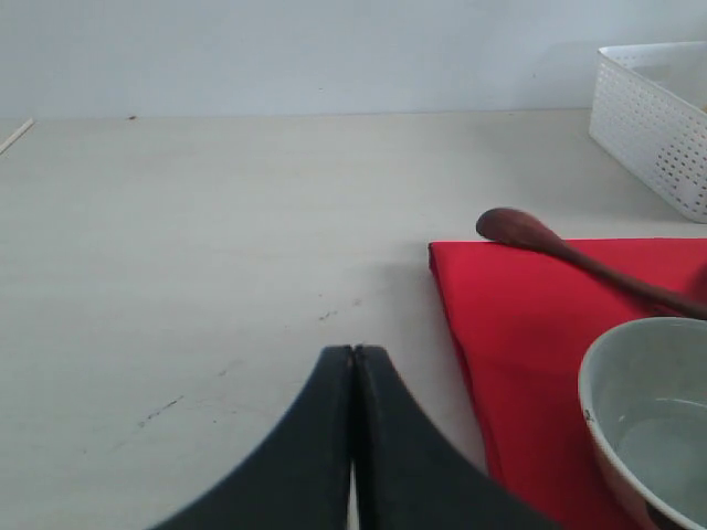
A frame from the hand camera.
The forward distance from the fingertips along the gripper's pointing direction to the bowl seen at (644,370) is 0.152 metres.
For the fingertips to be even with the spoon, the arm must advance 0.292 metres.
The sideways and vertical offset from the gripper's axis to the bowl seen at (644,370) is 0.156 metres to the right and 0.097 metres down.
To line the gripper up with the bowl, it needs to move 0.156 metres to the right.
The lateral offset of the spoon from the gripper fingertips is 0.119 metres to the right.
